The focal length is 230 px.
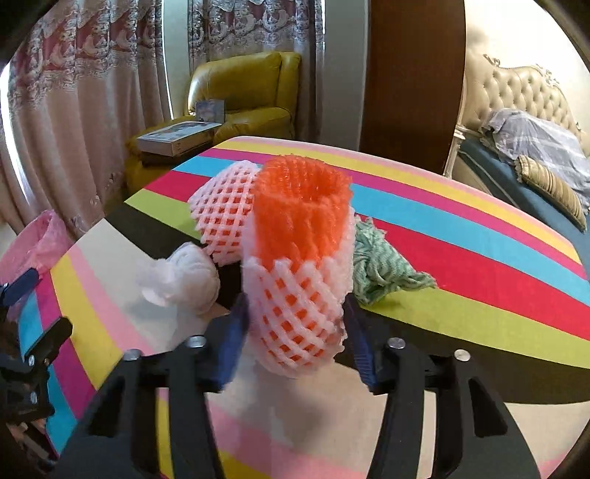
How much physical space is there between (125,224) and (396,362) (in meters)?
0.32

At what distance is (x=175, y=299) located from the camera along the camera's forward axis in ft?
0.42

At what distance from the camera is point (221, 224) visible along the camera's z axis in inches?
6.12

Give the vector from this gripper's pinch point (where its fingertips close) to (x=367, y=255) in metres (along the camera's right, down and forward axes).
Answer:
(0.046, -0.028, 0.019)

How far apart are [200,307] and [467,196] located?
372 millimetres

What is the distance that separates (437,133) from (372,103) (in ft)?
0.66

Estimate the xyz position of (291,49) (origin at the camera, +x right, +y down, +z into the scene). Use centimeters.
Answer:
(-4.2, -135.7, 115.8)

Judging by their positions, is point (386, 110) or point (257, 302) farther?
point (386, 110)

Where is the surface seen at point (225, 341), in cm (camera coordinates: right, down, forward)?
(-2.7, 3.7, 7.7)

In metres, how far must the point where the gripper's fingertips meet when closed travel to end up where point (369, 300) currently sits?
0.06

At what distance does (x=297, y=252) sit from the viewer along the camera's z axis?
3.33 inches

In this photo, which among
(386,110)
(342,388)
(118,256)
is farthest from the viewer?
(386,110)

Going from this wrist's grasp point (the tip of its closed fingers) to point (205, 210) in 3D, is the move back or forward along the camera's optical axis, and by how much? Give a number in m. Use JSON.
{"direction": "forward", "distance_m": 0.030}

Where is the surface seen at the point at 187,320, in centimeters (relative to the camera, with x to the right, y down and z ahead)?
(-8.1, 5.7, 14.8)

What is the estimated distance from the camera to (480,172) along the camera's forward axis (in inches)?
41.83

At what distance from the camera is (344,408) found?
103 millimetres

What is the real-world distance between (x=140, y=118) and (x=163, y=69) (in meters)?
0.38

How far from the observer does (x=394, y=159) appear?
0.59 meters

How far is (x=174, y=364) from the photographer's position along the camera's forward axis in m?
0.06

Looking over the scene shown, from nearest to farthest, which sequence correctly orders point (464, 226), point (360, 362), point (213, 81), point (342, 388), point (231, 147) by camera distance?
point (360, 362) < point (342, 388) < point (464, 226) < point (231, 147) < point (213, 81)

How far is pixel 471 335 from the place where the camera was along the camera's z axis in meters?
0.13

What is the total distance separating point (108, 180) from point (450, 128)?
1.68 metres

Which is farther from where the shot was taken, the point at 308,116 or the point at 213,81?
the point at 308,116

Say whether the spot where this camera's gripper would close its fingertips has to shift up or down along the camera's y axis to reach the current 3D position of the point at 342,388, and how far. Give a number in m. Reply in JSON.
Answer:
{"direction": "down", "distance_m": 0.050}

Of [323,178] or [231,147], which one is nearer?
[323,178]

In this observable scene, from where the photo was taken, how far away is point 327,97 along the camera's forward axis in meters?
1.22

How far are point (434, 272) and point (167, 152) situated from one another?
1.06m
